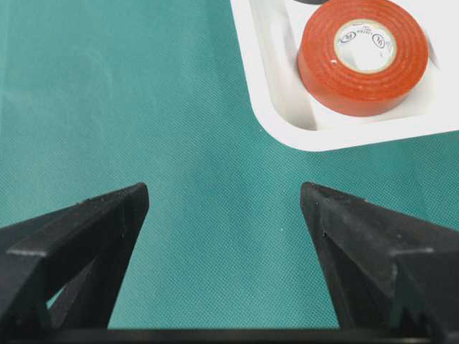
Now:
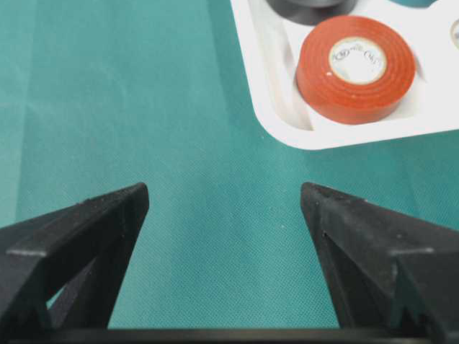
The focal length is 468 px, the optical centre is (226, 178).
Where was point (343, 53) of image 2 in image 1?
[349, 36]
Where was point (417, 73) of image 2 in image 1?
[430, 61]
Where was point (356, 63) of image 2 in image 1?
[363, 46]
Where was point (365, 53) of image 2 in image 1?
[373, 36]
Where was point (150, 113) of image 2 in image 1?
[138, 103]
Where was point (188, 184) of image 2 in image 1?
[180, 183]
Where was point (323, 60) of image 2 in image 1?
[328, 45]
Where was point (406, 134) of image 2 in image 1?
[417, 133]
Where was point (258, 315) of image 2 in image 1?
[255, 326]
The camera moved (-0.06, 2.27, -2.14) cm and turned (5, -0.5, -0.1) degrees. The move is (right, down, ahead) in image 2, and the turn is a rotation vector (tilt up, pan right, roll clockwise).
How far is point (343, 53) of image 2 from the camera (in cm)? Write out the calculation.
In image 1: (349, 36)
Lens distortion: small
With the camera's turn undone = (349, 36) rotated by (-5, 0.5, 0.1) degrees = (351, 79)
Parallax in y = 79 - 53 = 26 px
Pixels from centre = 79 - 178 = -99 px
Depth = (focal length * move down - pixels from centre * move ahead) / parallax = (468 * 2.27 - (-99) * (-2.14)) / 26 = (1062.36 - 211.86) / 26 = 850.5 / 26 = 32.7 cm
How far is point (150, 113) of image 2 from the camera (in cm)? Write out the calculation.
In image 1: (138, 103)
Lens distortion: small
With the camera's turn undone = (138, 103) rotated by (-5, 0.5, 0.1) degrees = (143, 144)
Parallax in y = 144 - 113 = 31 px
Pixels from centre = 144 - 178 = -34 px
Depth = (focal length * move down - pixels from centre * move ahead) / parallax = (468 * 2.27 - (-34) * (-2.14)) / 31 = (1062.36 - 72.76) / 31 = 989.6 / 31 = 31.9 cm
